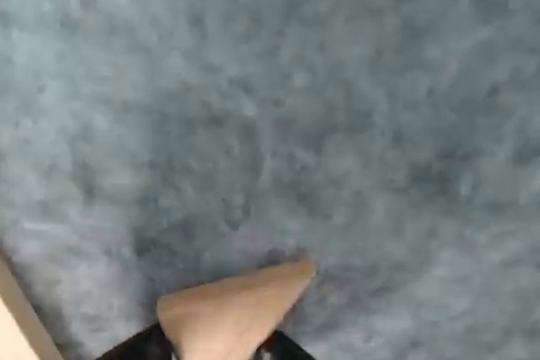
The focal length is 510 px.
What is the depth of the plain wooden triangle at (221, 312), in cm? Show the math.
True size ≈ 2.1 cm
Opposite edges: (190, 288), (261, 343)
Size in the image = √((261 − 190)² + (343 − 288)²) = 90 px
Depth = focal length × true size / size in the image = 510 × 2.1 / 90 = 11.9 cm
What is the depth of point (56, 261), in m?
0.12
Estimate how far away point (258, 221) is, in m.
0.11
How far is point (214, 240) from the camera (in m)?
0.12
